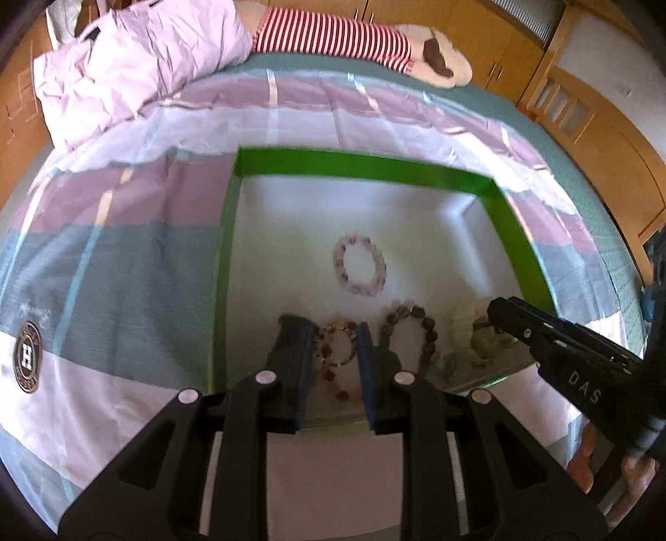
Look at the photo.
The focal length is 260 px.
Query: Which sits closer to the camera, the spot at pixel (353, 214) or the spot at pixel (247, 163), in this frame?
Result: The spot at pixel (247, 163)
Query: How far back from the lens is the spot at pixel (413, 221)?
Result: About 278 mm
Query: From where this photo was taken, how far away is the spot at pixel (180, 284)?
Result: About 195 mm
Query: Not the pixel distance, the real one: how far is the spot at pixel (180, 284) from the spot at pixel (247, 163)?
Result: About 120 mm
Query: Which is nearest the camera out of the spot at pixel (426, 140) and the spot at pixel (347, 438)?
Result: The spot at pixel (347, 438)
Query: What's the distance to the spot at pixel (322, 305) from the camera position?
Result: About 210 mm
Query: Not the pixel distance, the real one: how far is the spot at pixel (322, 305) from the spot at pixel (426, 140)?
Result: About 365 mm
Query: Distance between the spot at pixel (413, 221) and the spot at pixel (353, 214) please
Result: About 71 mm
